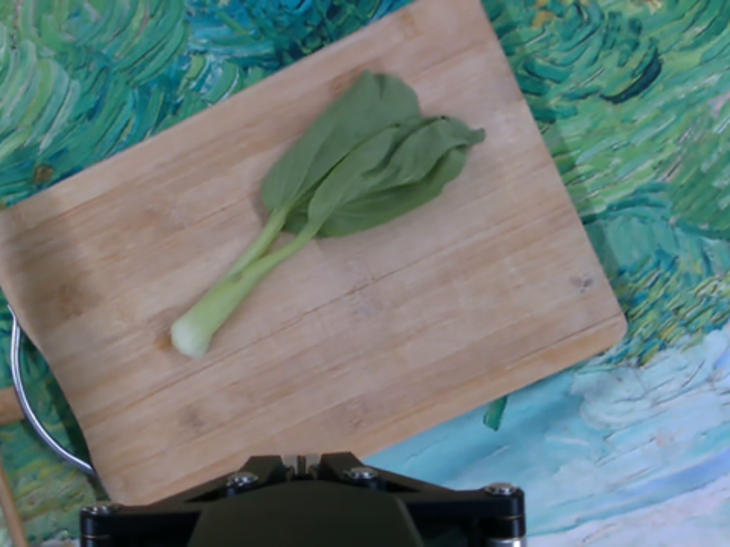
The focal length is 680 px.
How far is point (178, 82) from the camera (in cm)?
42.5
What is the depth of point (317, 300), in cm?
41.8
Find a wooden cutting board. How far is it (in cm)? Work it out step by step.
Location: (426, 312)
Edges: (68, 395), (549, 155)
Size in pixels = sqrt((549 - 68)**2 + (395 - 155)**2) = 538 px
Physical size ~ 32.7 cm
Distance = focal length * physical size / size in pixels = 680 * 32.7 / 538 = 41.3 cm
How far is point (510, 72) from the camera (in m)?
0.403
